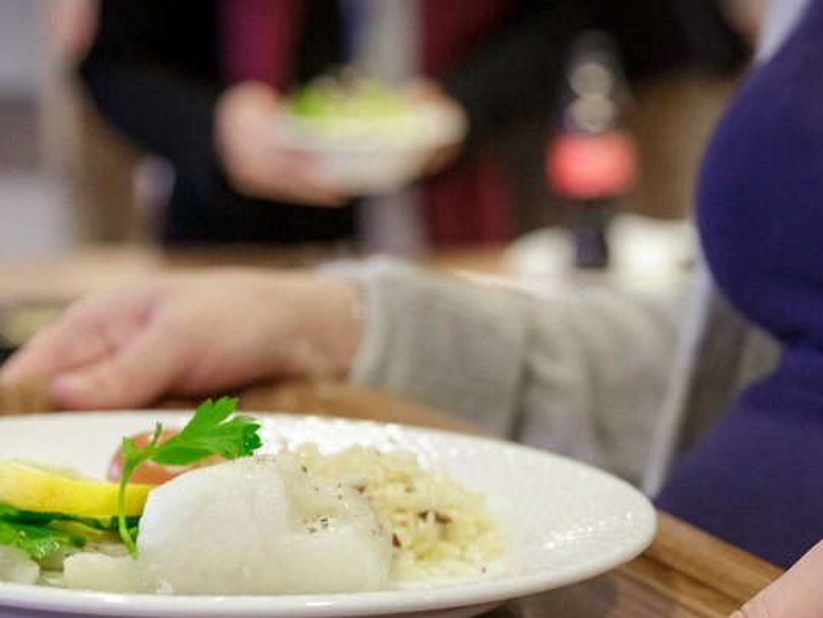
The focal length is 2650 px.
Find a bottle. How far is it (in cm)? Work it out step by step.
Position in the image: (592, 147)
Endpoints: (587, 269), (595, 29)
Size in the image = √((595 - 587)² + (269 - 29)²) = 240 px
Real size ≈ 20.0 cm
Distance from the camera = focal length × real size / size in the image = 2650 × 20.0 / 240 = 220.8 cm
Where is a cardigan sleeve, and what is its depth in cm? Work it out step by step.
Position in the image: (523, 359)
Endpoints: (331, 270), (662, 396)
Size in the image = √((662 - 331)² + (396 - 270)²) = 354 px
Real size ≈ 15.3 cm
Distance from the camera = focal length × real size / size in the image = 2650 × 15.3 / 354 = 114.5 cm
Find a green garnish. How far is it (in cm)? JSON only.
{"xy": [63, 526], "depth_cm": 79.4}
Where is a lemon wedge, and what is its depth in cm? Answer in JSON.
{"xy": [57, 489], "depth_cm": 78.8}
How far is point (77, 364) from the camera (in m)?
1.035
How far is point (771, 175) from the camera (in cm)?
97.5
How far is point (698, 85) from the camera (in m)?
3.001
